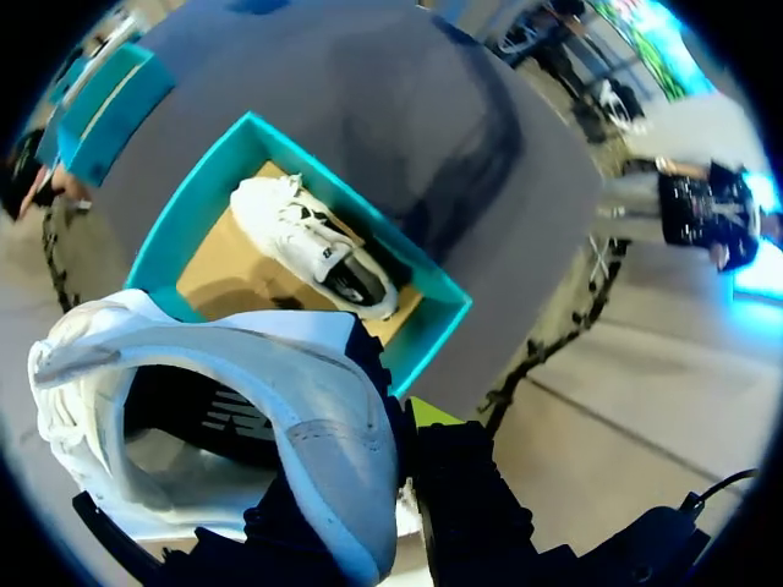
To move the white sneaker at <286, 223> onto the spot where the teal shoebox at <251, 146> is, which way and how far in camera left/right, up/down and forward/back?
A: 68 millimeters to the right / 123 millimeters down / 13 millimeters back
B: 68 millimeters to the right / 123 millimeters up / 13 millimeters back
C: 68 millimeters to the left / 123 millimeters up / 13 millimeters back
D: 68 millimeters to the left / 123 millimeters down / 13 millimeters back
C
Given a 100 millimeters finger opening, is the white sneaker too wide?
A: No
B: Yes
A
